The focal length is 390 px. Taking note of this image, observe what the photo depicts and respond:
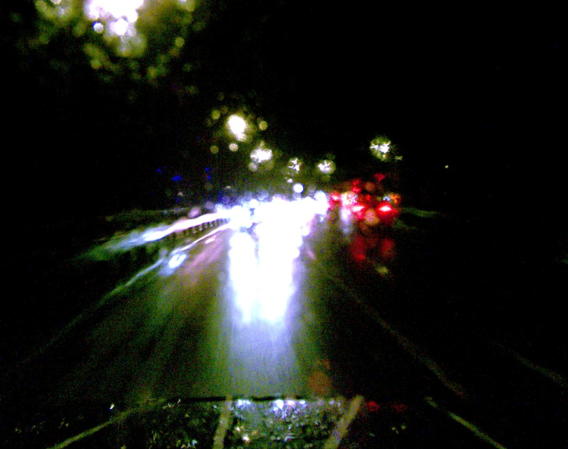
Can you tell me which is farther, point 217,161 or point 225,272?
point 217,161

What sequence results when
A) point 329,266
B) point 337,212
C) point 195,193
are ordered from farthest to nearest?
point 195,193, point 337,212, point 329,266

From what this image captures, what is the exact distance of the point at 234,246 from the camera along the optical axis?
13432 millimetres

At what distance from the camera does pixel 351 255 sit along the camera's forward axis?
10997mm

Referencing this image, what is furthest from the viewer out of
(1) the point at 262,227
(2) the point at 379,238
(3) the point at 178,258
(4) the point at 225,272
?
(1) the point at 262,227

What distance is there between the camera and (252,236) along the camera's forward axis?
1619 cm

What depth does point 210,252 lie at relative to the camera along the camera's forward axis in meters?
12.0

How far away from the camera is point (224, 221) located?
2514cm

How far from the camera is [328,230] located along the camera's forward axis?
62.5 feet

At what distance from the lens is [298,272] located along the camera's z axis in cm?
856

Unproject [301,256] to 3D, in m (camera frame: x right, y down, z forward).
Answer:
(0.45, 0.86, 10.67)

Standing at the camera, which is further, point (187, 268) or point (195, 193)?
point (195, 193)

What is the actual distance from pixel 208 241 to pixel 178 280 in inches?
276

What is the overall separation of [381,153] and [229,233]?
1845 inches

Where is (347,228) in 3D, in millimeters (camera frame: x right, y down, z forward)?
(3034, 196, 19373)

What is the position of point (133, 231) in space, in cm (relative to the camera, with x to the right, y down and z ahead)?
(-682, 34, 1679)

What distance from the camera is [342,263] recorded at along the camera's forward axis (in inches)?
377

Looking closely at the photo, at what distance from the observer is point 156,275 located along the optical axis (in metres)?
8.59

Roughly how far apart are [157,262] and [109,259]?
7.98 feet

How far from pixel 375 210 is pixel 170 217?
1205 cm

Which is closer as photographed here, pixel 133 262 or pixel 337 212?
pixel 133 262

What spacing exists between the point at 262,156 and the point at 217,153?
25406 mm

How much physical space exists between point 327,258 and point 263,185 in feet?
30.4
